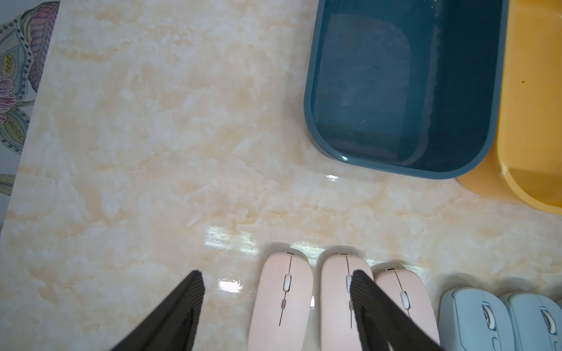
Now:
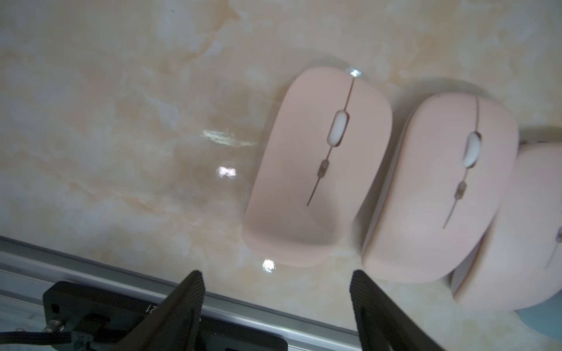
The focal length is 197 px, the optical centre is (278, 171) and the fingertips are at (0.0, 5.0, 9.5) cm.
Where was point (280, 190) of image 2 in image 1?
[265, 318]
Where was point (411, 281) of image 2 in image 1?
out of view
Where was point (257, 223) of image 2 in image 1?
[255, 340]
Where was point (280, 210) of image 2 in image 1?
[266, 330]
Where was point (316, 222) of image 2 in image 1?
[285, 334]
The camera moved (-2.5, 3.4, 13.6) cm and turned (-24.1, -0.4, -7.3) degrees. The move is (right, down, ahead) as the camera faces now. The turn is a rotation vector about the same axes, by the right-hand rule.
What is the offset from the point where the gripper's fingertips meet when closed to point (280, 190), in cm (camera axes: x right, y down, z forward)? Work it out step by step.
Same point in image 1: (265, 318)
Lens distortion: small, but non-square pixels can throw off triangulation
Estimated depth: about 10.0 cm
Right of the camera = (x - centre x) * depth / focal length = (280 - 278) * 10.0 / 197 = 0.1 cm
Down from the camera = (y - centre y) * depth / focal length = (190 - 171) * 10.0 / 197 = 1.0 cm
Offset = (right, down, depth) - fingertips = (0.1, 1.0, 10.0) - (0.0, 5.0, 9.5) = (0.1, -4.0, 0.5) cm
Is that point where the fingertips would close? no
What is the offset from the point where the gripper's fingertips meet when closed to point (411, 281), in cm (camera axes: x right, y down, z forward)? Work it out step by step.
Same point in image 1: out of view, so can't triangulate
Estimated depth: about 12.8 cm
Right of the camera: about 8.7 cm
Down from the camera: about 6.7 cm
Offset = (right, down, depth) - fingertips = (8.7, 6.7, 12.8) - (0.0, 5.0, 9.5) = (8.7, 1.7, 3.3) cm
Is that point where the fingertips would close? no
